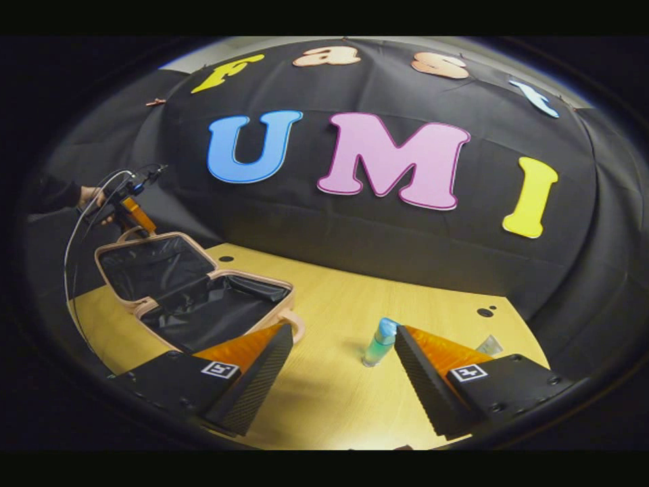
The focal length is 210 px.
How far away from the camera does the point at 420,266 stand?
575mm

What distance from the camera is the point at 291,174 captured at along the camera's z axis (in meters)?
0.55

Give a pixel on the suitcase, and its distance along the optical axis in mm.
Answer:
(193,297), 397 mm

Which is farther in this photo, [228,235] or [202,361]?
[228,235]

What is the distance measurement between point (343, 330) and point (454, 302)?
1.267 ft

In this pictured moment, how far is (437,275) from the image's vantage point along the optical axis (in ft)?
1.87

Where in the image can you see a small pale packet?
(490, 345)

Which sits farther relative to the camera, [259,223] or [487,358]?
[259,223]

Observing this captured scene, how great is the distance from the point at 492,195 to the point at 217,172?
0.86 meters

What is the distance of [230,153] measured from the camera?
561mm

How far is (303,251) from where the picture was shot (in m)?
0.69

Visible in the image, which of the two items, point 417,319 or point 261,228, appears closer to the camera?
point 417,319

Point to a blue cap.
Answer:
(389, 325)

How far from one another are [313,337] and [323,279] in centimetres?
26.8

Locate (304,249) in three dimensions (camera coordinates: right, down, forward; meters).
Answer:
(-0.066, 0.023, 0.682)

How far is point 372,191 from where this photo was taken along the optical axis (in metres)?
0.51

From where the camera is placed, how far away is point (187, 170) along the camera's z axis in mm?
557

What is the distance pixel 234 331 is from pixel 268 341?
0.31 metres

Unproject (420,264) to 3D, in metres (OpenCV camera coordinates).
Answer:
(0.288, 0.067, 0.570)

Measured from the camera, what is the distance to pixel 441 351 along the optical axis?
87 millimetres

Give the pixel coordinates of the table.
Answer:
(341, 399)
